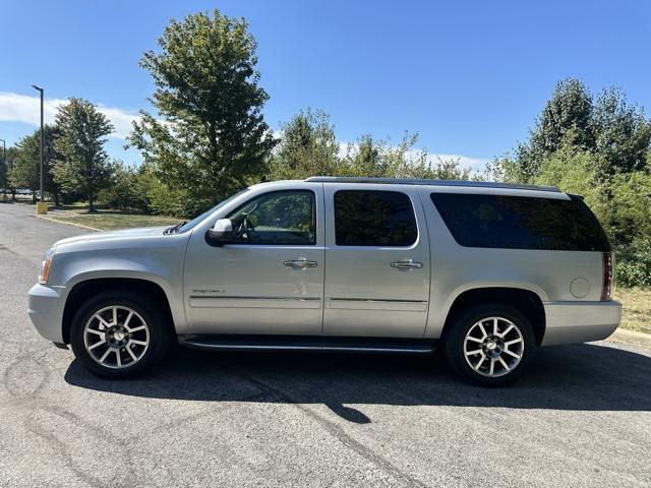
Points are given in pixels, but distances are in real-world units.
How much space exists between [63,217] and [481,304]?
96.1 feet

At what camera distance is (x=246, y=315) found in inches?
171

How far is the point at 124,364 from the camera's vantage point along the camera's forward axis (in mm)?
4363

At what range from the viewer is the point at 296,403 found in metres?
3.97

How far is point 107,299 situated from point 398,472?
2.88 m

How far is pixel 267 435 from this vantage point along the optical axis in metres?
3.41

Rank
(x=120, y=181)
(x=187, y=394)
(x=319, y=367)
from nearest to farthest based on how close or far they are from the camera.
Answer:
(x=187, y=394), (x=319, y=367), (x=120, y=181)

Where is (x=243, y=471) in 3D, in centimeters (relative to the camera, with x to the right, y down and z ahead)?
(-51, 141, 297)

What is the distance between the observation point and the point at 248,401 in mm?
3980

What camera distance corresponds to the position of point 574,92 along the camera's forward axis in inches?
875

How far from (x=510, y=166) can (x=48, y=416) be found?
15.8 metres

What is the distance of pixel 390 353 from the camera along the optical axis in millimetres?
4316

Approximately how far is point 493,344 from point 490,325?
17 cm

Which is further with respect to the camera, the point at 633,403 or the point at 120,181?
the point at 120,181

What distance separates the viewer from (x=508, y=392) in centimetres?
439

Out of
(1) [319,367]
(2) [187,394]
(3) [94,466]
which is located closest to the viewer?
(3) [94,466]

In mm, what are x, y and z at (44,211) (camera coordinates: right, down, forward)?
(-18154, -2068, 31047)

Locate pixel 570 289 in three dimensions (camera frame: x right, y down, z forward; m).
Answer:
(2.27, 0.42, 4.46)

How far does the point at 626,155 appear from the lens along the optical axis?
19.2 m

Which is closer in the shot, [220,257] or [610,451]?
[610,451]

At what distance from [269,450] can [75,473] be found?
117 centimetres

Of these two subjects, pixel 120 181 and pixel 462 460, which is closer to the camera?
pixel 462 460

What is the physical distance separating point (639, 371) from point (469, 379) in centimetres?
209
